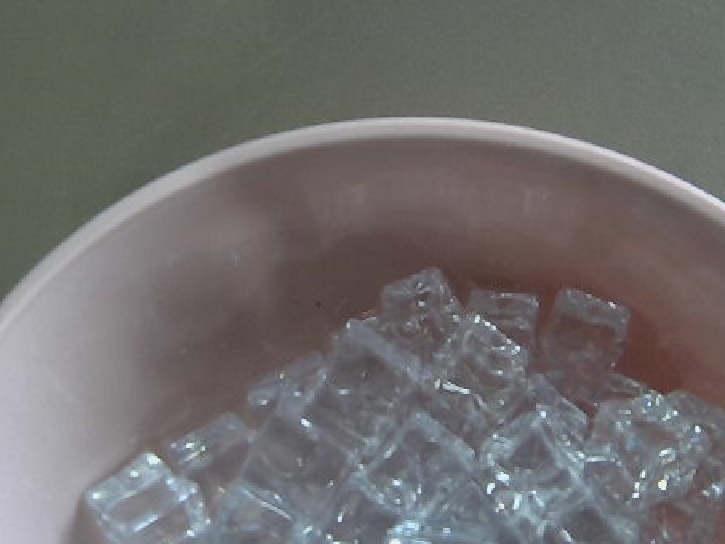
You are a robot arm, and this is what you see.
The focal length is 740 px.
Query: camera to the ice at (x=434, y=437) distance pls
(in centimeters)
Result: 17.8 centimeters
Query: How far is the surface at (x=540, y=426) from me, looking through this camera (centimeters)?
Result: 17.6 centimeters
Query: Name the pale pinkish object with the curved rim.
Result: It looks like a bowl.
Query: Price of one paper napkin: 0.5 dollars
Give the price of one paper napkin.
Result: One paper napkin costs 0.5 dollars.
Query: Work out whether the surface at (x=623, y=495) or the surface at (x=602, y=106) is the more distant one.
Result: the surface at (x=602, y=106)
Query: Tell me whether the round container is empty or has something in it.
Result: It has a pile of clear cubes in it.
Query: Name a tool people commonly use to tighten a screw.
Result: People commonly use a screwdriver to tighten a screw.
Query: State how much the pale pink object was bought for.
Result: I can't tell what it was bought for from the photo.
